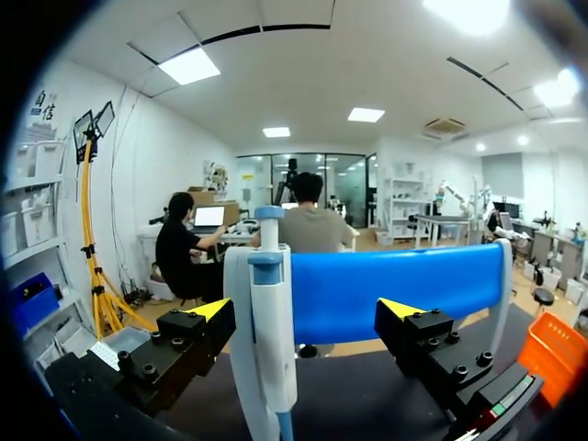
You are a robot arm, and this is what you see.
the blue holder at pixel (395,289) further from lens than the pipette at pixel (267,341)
yes
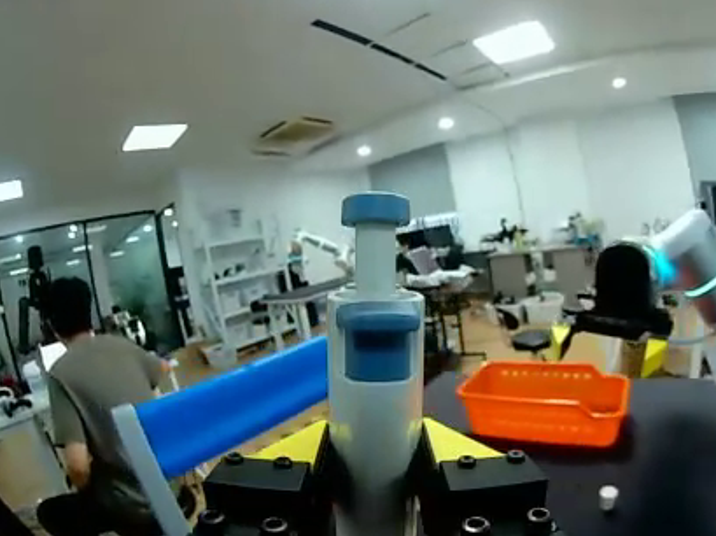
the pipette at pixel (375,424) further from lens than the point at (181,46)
no
